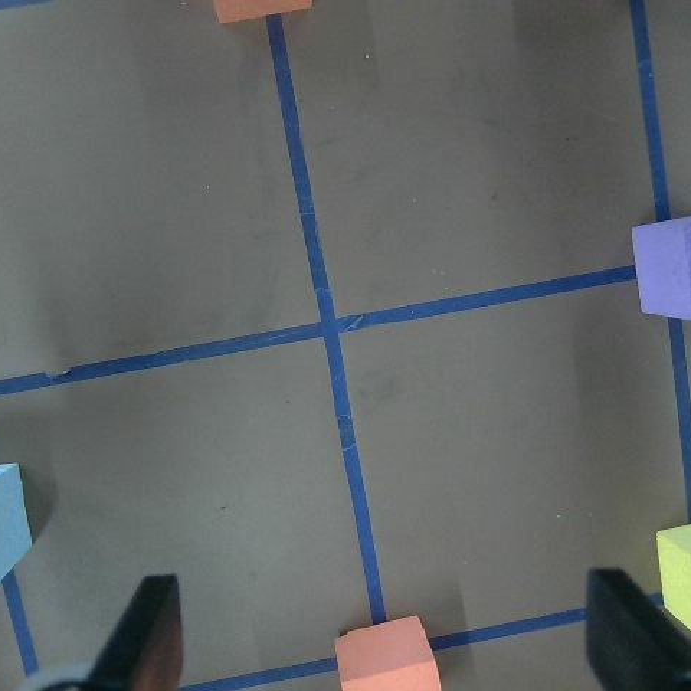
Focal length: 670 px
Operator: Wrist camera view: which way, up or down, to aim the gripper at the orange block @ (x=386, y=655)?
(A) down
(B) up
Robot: A
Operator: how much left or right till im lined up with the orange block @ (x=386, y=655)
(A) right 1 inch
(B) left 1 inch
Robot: A
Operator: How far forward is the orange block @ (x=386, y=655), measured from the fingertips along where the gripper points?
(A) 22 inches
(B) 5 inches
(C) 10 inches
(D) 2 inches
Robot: C
